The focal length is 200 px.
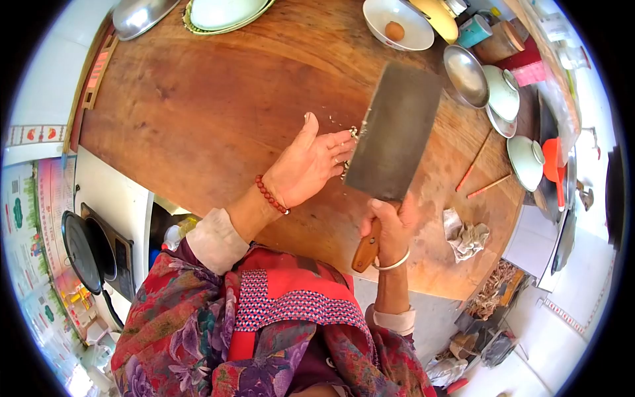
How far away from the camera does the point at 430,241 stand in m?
0.420

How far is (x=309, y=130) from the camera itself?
0.231m

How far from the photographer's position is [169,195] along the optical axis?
382 mm

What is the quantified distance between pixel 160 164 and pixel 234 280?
32.9cm

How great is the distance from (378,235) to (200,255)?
0.242 meters

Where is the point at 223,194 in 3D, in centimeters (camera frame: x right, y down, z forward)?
(-17.8, -0.7, 38.4)

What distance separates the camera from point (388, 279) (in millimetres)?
273

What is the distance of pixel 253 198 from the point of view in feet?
0.818

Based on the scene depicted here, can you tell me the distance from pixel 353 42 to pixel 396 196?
1.065 feet

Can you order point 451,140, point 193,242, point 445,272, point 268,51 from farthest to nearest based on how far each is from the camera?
1. point 445,272
2. point 451,140
3. point 268,51
4. point 193,242

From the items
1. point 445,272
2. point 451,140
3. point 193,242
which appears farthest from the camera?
point 445,272

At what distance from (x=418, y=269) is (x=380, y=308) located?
0.739ft

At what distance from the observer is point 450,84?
0.914ft

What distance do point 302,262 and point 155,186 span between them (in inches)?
15.13

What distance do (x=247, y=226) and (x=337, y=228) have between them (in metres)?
0.207

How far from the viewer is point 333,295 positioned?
22.3 cm

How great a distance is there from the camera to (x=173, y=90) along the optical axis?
322mm

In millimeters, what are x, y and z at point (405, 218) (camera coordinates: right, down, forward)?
(125, 27, 250)

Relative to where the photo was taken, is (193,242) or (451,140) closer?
(193,242)

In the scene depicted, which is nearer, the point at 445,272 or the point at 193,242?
the point at 193,242

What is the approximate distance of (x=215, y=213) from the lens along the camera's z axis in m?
0.257

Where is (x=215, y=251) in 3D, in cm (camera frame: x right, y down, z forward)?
(-12.5, 6.9, 23.5)
